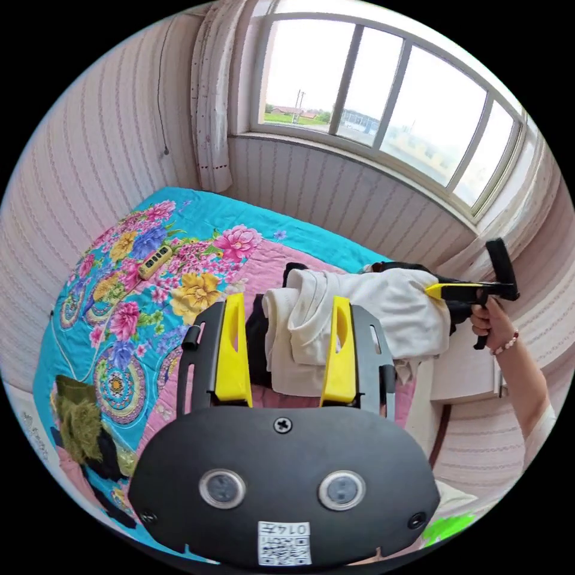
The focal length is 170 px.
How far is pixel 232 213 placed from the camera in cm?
95.8

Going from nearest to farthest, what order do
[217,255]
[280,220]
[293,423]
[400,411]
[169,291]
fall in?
[293,423] → [400,411] → [169,291] → [217,255] → [280,220]

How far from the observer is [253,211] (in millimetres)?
966

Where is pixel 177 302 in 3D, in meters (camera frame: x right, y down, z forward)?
(-0.482, 0.039, 0.626)

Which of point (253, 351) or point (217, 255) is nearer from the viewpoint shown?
point (253, 351)

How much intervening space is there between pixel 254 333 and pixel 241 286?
10.52 inches

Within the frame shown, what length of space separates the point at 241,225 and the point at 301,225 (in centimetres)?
34.3

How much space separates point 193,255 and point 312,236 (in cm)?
61.7

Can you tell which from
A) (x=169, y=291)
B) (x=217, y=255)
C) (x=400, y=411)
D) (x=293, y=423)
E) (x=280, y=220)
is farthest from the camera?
(x=280, y=220)

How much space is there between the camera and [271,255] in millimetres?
775

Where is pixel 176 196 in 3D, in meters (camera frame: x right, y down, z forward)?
(-0.920, -0.779, 1.041)

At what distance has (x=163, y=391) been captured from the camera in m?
0.44

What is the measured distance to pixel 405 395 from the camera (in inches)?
17.54

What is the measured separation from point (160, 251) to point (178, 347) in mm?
573

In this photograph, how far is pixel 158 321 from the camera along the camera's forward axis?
1.891 feet

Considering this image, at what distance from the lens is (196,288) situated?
0.67m

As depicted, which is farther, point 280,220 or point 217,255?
point 280,220

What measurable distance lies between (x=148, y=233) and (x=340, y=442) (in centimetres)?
134.3

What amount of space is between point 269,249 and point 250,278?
7.36 inches

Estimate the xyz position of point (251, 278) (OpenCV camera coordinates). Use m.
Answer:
(-0.163, -0.063, 0.702)

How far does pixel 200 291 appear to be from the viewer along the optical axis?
66.2 centimetres

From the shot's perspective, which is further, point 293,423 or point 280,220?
point 280,220

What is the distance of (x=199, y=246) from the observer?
0.80 m
